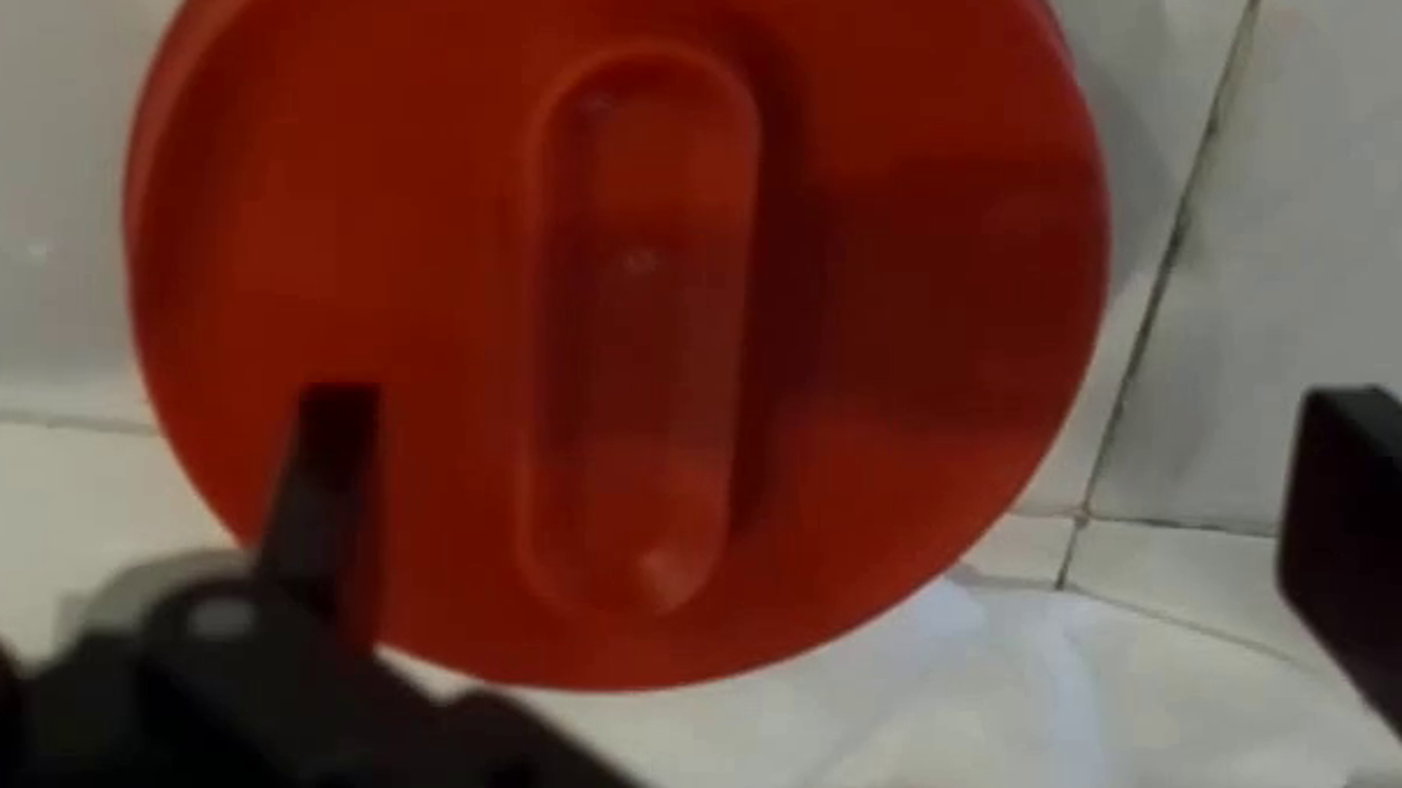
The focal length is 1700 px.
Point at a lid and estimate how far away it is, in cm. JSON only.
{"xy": [619, 144], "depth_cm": 18.2}
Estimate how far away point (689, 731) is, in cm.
29.5
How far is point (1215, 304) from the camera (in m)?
0.276
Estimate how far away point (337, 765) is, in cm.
9.2
